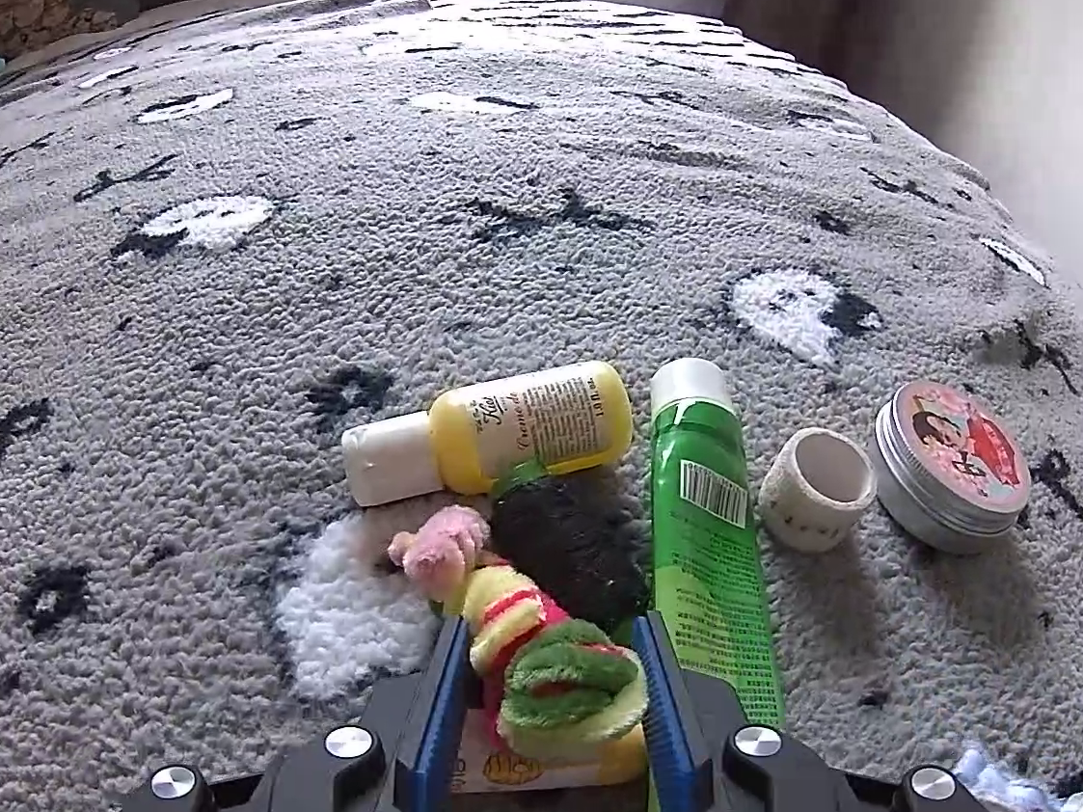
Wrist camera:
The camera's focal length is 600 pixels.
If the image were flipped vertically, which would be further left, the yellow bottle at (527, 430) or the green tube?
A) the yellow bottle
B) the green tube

A

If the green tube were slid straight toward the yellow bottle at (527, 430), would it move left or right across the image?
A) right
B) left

B

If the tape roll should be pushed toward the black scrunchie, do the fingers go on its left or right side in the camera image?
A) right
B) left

A

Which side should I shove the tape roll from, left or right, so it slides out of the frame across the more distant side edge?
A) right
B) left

A

